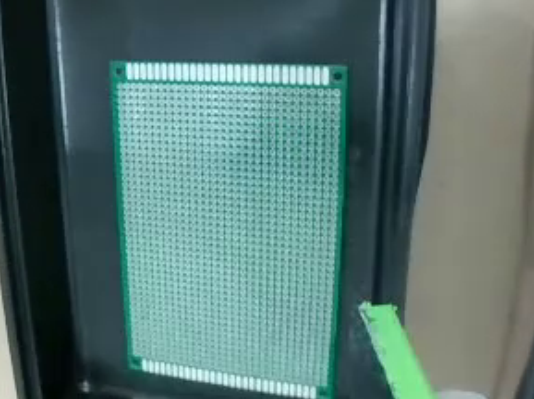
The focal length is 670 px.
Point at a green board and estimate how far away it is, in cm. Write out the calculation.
Pixel: (228, 148)
Edge pixels: (121, 228), (341, 233)
Size in the image = √((341 − 121)² + (233 − 228)²) = 220 px
Actual size ≈ 7.7 cm
Distance from the camera = focal length × actual size ÷ size in the image = 670 × 7.7 ÷ 220 = 23.4 cm
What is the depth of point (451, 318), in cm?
20.6
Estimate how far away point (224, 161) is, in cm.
21.7
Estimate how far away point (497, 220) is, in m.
0.193
